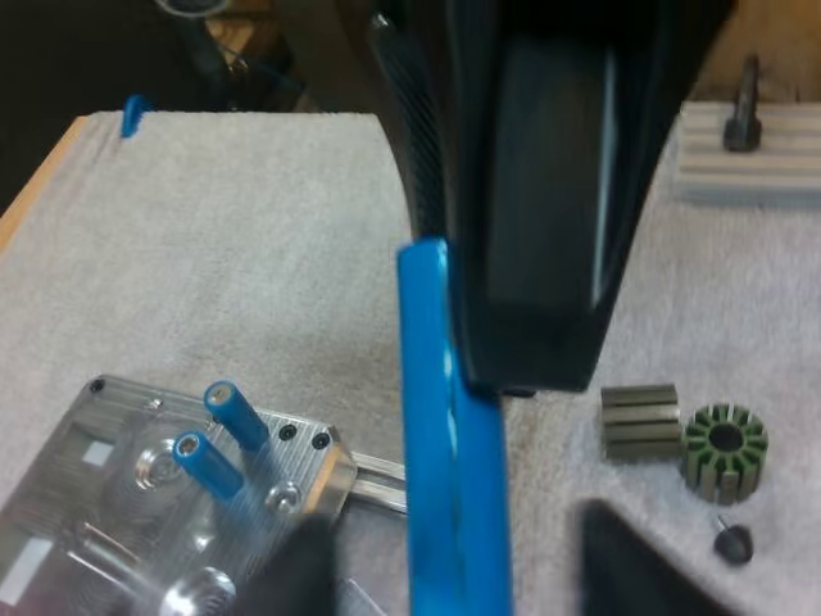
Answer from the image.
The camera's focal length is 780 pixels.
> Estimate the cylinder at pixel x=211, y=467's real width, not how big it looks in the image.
19 millimeters.
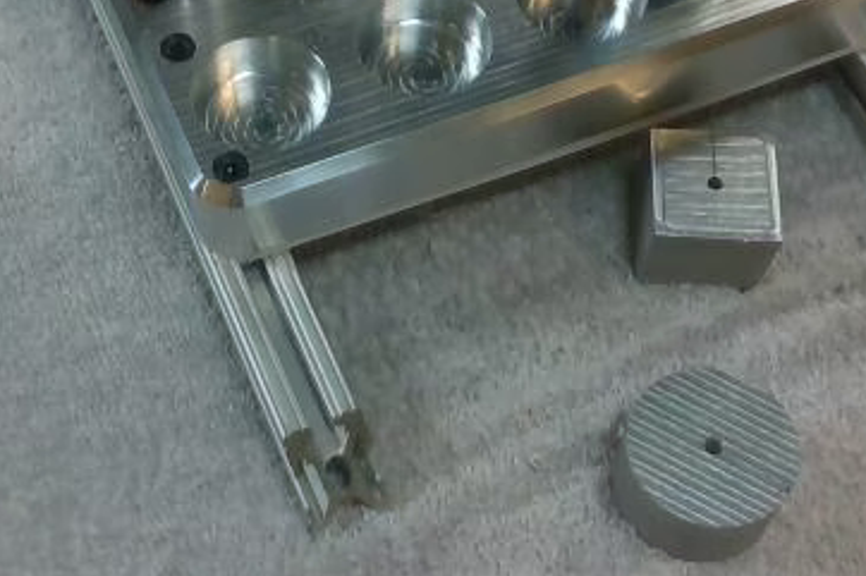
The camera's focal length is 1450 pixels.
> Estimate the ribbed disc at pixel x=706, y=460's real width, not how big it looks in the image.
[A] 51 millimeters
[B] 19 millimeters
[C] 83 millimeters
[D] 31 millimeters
A
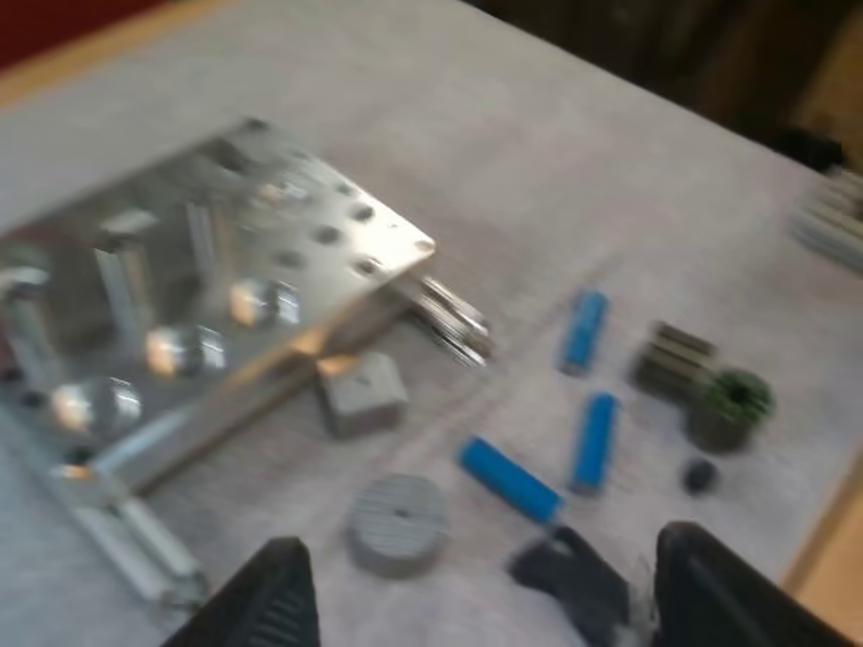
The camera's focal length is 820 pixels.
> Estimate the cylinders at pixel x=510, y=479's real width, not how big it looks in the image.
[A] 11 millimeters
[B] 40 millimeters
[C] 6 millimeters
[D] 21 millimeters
D
